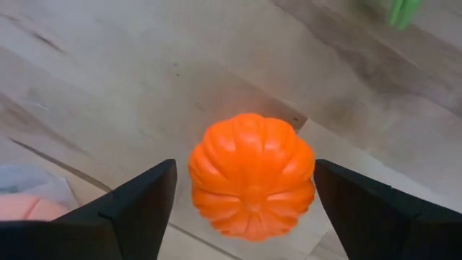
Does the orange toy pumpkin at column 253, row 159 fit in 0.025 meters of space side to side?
no
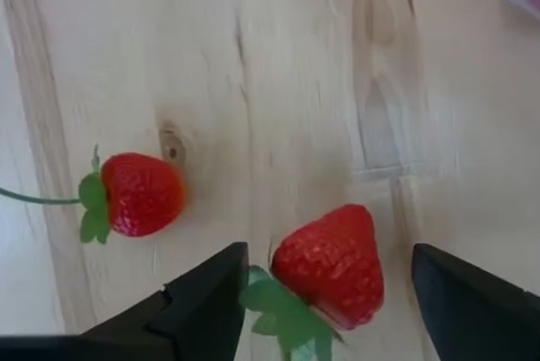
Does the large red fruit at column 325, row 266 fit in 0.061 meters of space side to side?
yes
